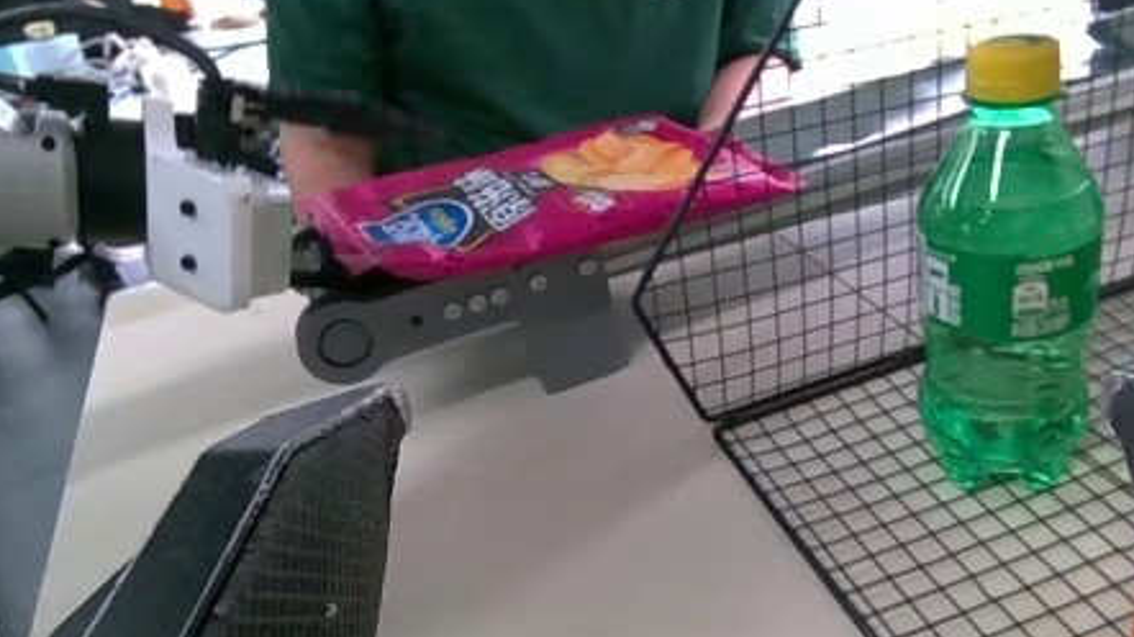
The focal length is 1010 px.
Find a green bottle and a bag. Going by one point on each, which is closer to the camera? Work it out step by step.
Green bottle: at (1014, 204), depth ≈ 32.0 cm
Bag: at (581, 191), depth ≈ 49.6 cm
Depths: 32.0 < 49.6
Closer: green bottle
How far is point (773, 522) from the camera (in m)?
0.39
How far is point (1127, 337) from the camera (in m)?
0.45
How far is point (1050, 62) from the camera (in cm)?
31.8
